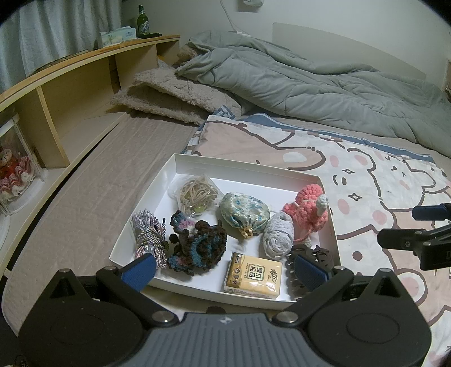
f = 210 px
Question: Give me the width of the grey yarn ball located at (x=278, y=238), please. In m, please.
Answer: Around 0.048 metres across.

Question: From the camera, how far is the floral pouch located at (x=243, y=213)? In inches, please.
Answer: 13.4 inches, roughly.

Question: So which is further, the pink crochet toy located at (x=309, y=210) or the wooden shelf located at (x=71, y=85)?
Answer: The more distant is the wooden shelf.

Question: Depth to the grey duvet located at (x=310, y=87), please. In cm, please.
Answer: The grey duvet located at (x=310, y=87) sits about 69.6 centimetres away.

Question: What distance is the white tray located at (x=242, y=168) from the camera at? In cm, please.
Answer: About 43.0 centimetres.

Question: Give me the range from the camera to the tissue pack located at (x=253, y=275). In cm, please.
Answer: Depth: 27.3 centimetres.

